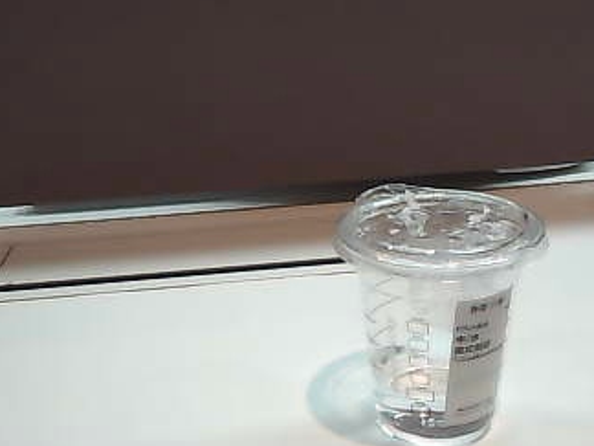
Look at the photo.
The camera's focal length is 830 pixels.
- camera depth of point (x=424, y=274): 35.6 centimetres.
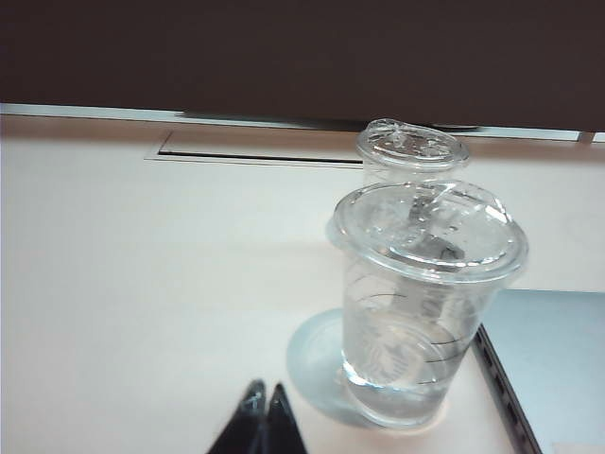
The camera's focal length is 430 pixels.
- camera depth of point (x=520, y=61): 66.2 centimetres.
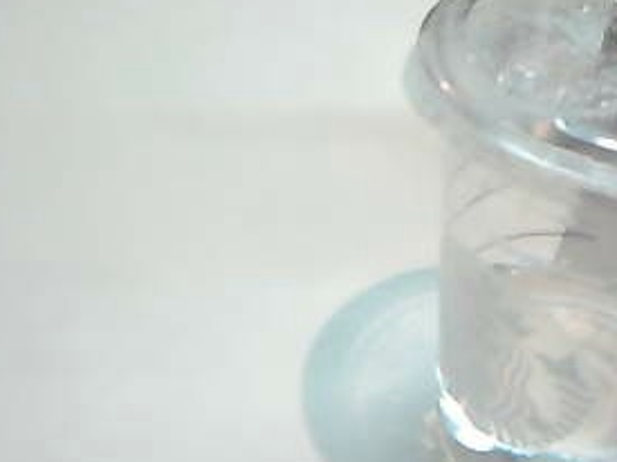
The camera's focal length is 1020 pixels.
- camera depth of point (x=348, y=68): 44.0 centimetres.
